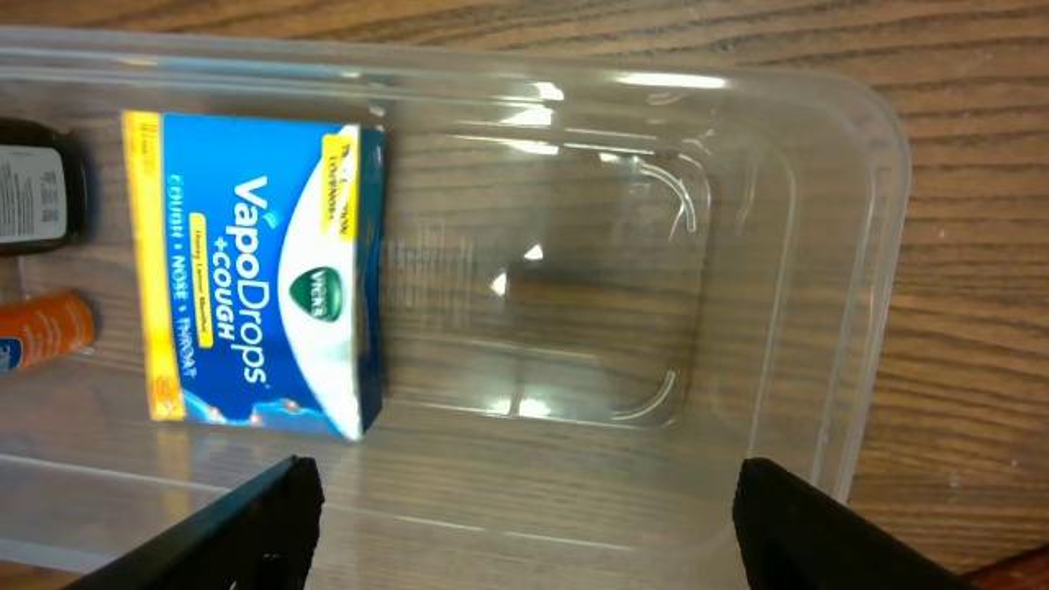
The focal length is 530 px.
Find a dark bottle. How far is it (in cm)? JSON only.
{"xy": [41, 163], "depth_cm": 20.4}
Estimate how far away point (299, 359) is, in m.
0.19
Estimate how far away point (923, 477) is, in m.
0.21
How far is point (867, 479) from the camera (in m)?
0.21
